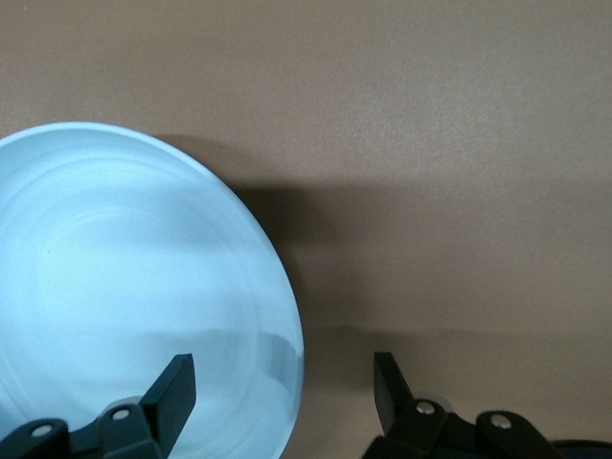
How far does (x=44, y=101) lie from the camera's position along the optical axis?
186mm

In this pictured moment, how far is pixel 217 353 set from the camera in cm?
19.2

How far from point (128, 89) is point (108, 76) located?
0.48 inches

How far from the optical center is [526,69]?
0.156 metres

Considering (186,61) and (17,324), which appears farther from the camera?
(17,324)

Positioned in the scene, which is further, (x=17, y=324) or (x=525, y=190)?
(x=17, y=324)

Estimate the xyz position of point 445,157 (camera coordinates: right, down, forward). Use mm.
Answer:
(61, -33, 165)

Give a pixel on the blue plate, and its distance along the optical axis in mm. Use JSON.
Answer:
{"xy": [124, 296], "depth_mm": 195}

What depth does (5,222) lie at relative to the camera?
18.9 cm

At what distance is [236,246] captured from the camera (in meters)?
0.180

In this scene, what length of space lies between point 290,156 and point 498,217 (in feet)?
0.325

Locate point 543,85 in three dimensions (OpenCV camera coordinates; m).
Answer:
(0.100, -0.062, 0.156)

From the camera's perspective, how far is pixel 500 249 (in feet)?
0.552

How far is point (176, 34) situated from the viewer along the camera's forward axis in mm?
172

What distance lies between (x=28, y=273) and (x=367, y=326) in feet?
0.597

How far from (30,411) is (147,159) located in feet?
0.517

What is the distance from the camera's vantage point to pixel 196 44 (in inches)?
6.77
